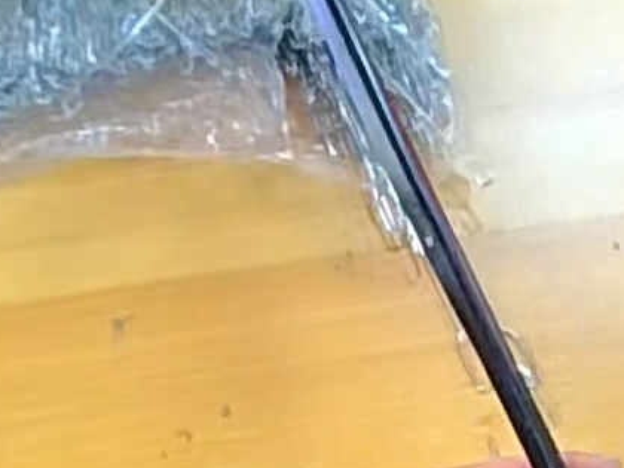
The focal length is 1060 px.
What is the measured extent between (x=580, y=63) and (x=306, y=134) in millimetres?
246

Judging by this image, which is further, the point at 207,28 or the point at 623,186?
the point at 623,186

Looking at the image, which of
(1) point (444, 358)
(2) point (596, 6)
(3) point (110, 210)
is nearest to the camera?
(1) point (444, 358)

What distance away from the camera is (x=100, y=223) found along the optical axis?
37.9 centimetres

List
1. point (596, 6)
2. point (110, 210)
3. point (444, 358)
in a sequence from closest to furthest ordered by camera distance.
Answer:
point (444, 358)
point (110, 210)
point (596, 6)

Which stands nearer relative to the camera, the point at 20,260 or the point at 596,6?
the point at 20,260

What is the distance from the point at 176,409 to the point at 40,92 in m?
0.123

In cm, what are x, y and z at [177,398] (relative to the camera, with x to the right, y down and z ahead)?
(-4.2, 5.2, 34.6)

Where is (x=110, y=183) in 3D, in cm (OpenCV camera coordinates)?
(-7.1, -1.8, 38.6)

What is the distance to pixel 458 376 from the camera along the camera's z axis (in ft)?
1.123

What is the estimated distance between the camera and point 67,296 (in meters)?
0.365

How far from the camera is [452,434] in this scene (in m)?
0.333

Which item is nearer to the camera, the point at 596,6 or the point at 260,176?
the point at 260,176

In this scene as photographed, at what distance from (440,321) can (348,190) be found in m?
0.059

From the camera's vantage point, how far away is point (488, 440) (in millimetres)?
330

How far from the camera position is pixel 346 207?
0.376 meters

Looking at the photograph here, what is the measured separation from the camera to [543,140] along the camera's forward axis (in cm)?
58.6

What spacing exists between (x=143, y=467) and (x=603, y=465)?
0.181 metres

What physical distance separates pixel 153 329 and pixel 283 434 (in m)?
0.057

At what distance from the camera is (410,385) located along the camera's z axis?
343mm

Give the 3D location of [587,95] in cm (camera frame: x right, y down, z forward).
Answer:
(15.4, -7.7, 58.0)

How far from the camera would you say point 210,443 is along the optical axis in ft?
1.111

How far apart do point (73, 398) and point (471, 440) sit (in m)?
0.126
